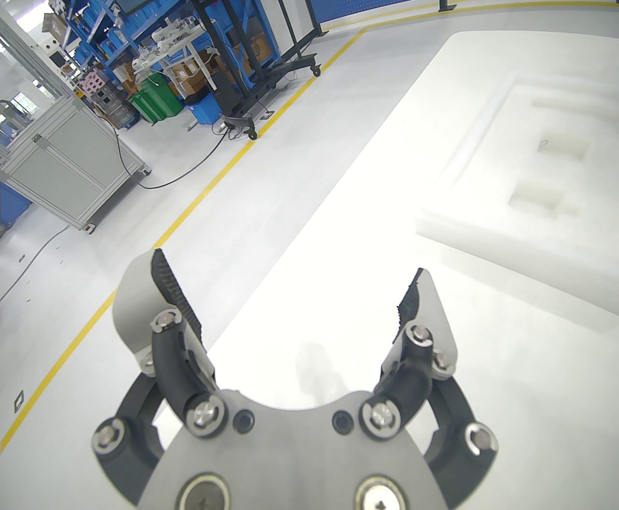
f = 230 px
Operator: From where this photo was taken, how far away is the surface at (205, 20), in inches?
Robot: About 64.8 in
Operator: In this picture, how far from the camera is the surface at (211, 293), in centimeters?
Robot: About 121.5 cm
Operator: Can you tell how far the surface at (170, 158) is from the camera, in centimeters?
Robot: About 250.9 cm
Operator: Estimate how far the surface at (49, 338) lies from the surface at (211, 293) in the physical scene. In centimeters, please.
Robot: About 155.4 cm
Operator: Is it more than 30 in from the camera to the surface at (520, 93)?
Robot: Nope
